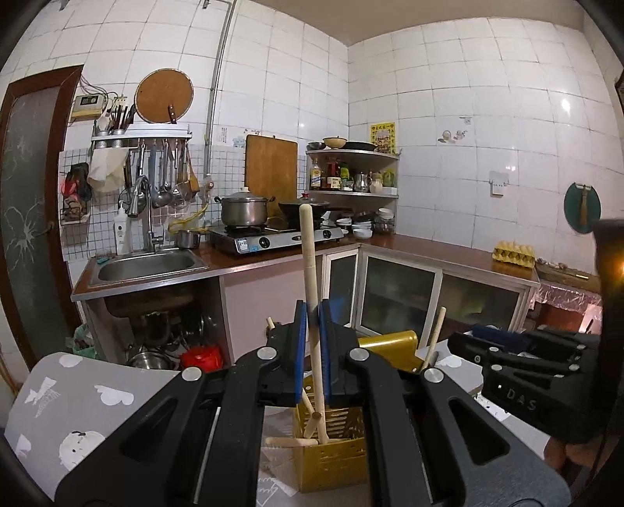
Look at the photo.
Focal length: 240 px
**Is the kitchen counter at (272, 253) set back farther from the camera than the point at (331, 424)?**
Yes.

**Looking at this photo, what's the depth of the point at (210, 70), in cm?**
113.4

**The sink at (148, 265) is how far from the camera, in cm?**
89.2

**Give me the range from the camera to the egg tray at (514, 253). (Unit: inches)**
40.1

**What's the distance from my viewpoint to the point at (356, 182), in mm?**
1777

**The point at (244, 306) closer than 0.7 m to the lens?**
No.

